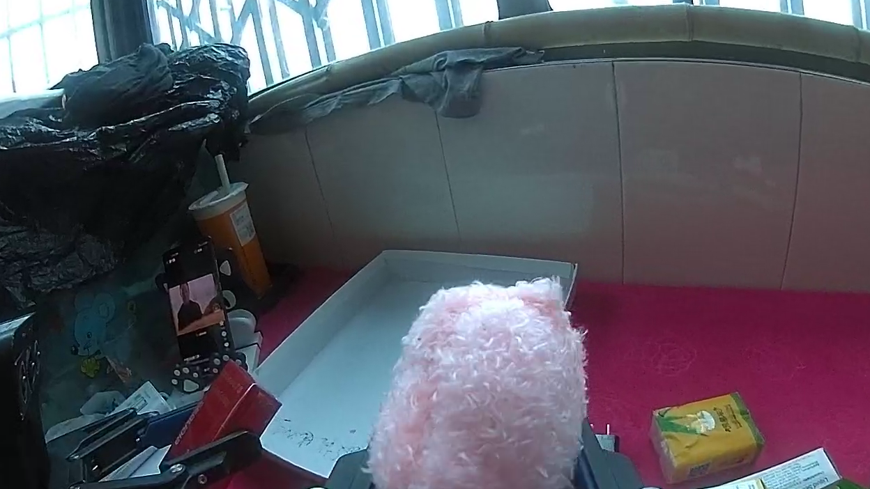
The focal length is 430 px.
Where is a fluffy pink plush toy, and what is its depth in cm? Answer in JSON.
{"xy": [475, 444], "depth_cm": 7.5}
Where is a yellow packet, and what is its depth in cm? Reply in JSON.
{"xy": [711, 435], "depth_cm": 25.7}
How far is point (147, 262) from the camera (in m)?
0.435
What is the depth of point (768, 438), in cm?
27.0
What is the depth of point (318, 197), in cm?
56.0
